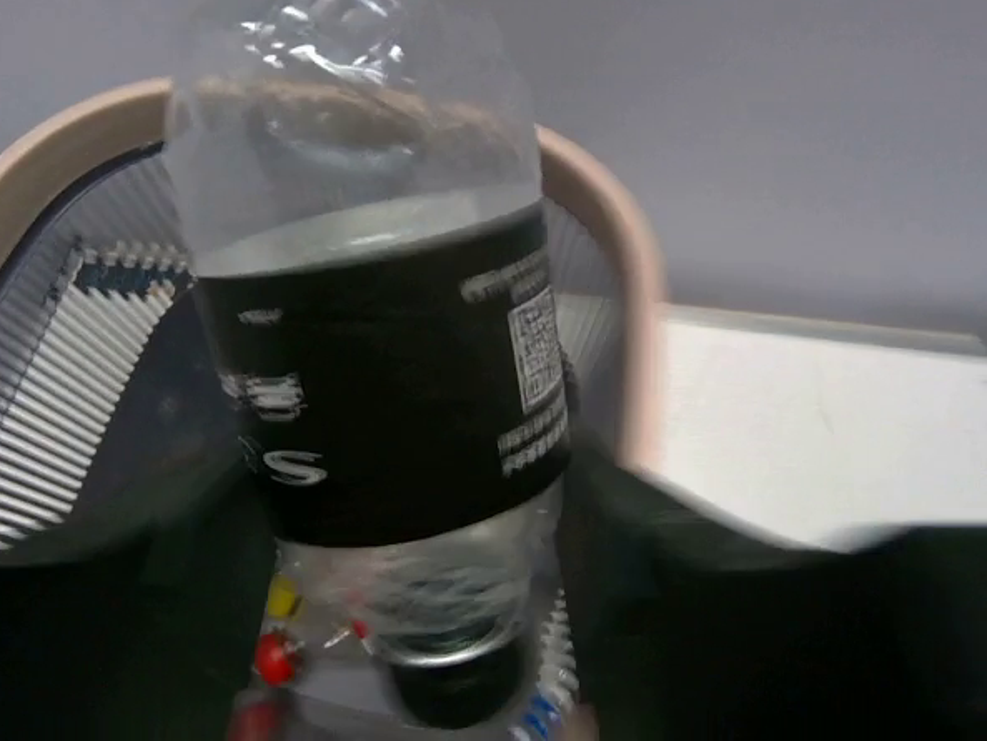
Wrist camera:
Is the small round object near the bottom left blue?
No, it is red.
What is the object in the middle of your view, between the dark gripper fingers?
It is a clear plastic bottle with a black label.
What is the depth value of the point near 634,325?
205 mm.
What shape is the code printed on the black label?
The printed code is square.
